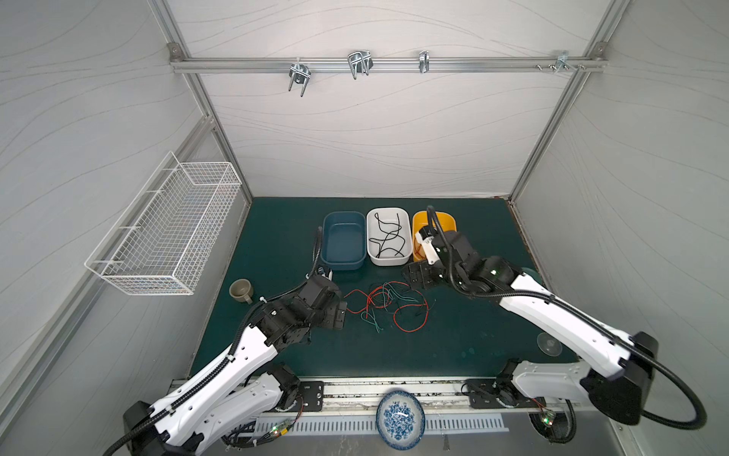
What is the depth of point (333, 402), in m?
0.743
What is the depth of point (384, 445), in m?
0.646
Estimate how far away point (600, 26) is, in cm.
77.1
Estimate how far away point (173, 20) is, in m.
0.750
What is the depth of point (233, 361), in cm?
45.7
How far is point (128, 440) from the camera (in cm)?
38.0
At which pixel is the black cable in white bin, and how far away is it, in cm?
(395, 234), 109.4 cm
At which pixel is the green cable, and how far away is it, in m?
(370, 319), 0.885 m
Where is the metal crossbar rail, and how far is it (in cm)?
(347, 65), 68.4 cm
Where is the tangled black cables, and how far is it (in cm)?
(366, 334), 86.2 cm
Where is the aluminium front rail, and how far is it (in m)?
(338, 395), 0.762 m
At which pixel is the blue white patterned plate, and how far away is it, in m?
(400, 418), 0.710 m
